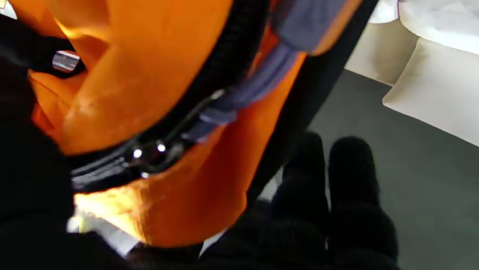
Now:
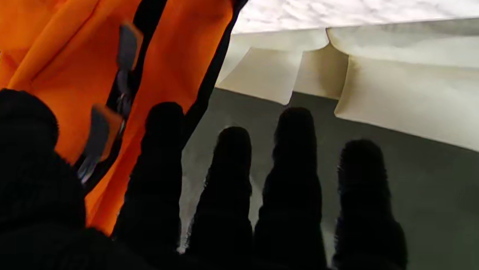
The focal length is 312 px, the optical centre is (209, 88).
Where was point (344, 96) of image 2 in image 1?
[399, 83]
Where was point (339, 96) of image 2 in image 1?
[393, 82]
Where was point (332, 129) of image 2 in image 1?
[378, 117]
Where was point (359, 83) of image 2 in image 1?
[422, 72]
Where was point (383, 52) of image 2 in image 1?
[465, 42]
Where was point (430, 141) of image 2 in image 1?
out of view
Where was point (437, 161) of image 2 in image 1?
out of view
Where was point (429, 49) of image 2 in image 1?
out of view
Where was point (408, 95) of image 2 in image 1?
out of view
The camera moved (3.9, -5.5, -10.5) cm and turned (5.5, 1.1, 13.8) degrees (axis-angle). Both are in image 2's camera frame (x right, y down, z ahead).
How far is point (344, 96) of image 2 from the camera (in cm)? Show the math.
Match in image 1: (399, 83)
Lens distortion: small
With the camera's turn undone = (399, 83) rotated by (-5.5, -1.1, -13.8) degrees = (387, 69)
Disparity in x = 387 − 344 = 43 px
Pixels from centre = 387 − 209 = 178 px
Depth = (focal length × move right − pixels from centre × move ahead) ÷ disparity = (312 × 3.9 − 178 × (-10.5)) ÷ 43 = (1216.8 − (-1869)) ÷ 43 = 3085.8 ÷ 43 = 71.8 cm
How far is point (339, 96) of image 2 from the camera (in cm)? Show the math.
Match in image 1: (393, 82)
Lens distortion: small
With the camera's turn undone = (393, 82) rotated by (-5.5, -1.1, -13.8) degrees = (381, 69)
Disparity in x = 381 − 339 = 42 px
Pixels from centre = 381 − 209 = 172 px
Depth = (focal length × move right − pixels from centre × move ahead) ÷ disparity = (312 × 3.9 − 172 × (-10.5)) ÷ 42 = (1216.8 − (-1806)) ÷ 42 = 3022.8 ÷ 42 = 72.0 cm
